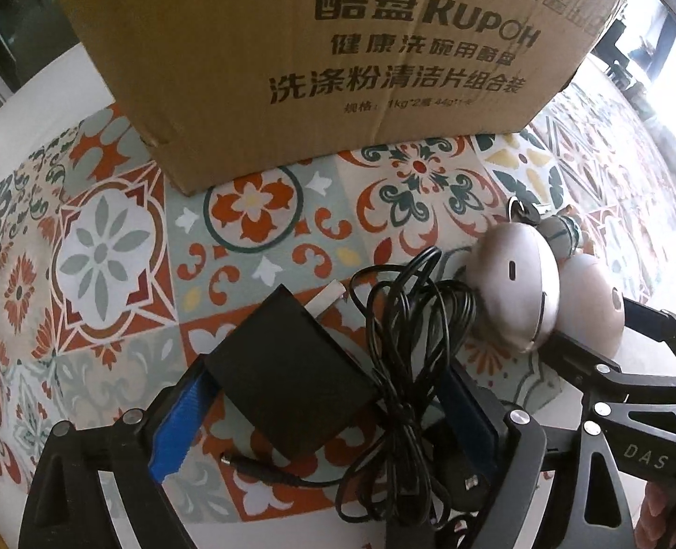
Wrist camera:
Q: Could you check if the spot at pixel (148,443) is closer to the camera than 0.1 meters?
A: Yes
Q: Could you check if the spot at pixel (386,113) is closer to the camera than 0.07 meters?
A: No
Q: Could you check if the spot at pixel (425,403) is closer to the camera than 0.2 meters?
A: Yes
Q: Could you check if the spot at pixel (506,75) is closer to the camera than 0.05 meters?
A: No
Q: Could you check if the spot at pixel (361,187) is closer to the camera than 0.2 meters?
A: Yes
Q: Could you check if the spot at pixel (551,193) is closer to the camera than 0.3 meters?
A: Yes
